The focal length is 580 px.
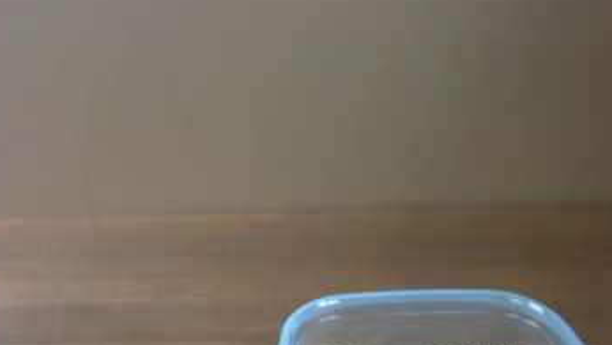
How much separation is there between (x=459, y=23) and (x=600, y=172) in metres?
0.238

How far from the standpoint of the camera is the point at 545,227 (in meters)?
0.587

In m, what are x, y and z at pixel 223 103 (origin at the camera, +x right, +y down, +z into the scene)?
(-0.083, -0.069, 0.595)

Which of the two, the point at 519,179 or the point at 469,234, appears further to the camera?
the point at 519,179

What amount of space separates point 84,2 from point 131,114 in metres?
0.112

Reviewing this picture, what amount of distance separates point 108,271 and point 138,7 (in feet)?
0.820

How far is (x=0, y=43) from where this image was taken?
1.861 feet

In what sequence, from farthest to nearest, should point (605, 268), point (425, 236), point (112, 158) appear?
point (112, 158)
point (425, 236)
point (605, 268)

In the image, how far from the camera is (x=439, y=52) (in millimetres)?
582

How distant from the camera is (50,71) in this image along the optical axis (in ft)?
1.897

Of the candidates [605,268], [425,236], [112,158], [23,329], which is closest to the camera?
[23,329]

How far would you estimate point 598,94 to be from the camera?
60.3 cm

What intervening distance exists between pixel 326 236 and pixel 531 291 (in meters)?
0.202

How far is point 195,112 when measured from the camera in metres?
0.597

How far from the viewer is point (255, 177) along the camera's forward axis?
24.60 inches

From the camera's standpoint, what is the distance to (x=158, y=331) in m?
0.429

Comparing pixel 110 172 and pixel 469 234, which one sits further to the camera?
pixel 110 172

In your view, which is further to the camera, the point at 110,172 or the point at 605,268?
the point at 110,172

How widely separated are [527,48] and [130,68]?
1.304 ft

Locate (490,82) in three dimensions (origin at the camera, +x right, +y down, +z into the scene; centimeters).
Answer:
(19.0, -9.1, 59.5)

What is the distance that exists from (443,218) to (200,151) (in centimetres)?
26.7

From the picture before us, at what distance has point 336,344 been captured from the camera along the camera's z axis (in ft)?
1.103

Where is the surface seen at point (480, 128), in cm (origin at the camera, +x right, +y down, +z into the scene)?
(18.6, -4.6, 61.3)
